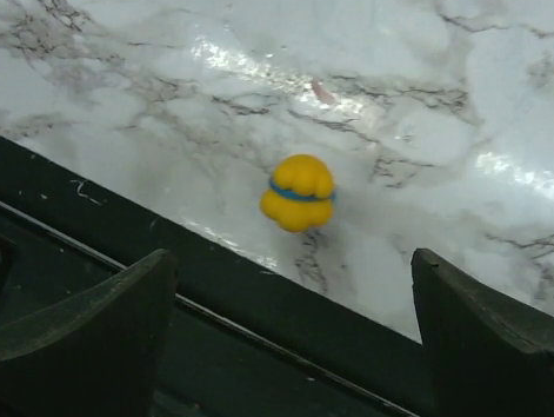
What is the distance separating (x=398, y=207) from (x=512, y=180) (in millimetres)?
55

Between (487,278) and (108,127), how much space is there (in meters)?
0.208

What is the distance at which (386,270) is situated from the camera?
0.728 feet

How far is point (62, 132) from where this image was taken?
0.845 feet

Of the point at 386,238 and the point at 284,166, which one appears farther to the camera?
the point at 386,238

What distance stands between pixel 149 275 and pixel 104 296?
0.021 m

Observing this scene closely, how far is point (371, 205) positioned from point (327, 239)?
0.027 m

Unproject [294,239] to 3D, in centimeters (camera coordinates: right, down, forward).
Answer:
(0.9, 1.5, 23.1)

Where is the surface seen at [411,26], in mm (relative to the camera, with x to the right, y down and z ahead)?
(65, -88, 218)

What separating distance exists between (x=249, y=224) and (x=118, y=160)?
0.079 m

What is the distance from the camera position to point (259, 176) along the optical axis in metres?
0.235

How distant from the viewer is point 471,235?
213 mm

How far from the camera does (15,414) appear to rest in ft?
0.239

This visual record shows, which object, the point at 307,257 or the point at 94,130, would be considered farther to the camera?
the point at 94,130

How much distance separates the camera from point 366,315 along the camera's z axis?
0.736 ft

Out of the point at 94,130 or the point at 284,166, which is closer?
the point at 284,166

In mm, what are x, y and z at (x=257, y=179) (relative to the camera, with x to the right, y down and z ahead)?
(-10, -15, 235)

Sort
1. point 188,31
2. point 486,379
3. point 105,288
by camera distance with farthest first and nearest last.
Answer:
point 188,31 → point 105,288 → point 486,379

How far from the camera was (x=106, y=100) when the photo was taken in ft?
0.826

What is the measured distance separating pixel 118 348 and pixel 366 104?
6.39 inches

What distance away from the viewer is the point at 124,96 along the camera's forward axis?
25.0 centimetres

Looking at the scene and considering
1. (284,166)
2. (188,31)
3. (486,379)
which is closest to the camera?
(486,379)

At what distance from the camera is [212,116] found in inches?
9.43
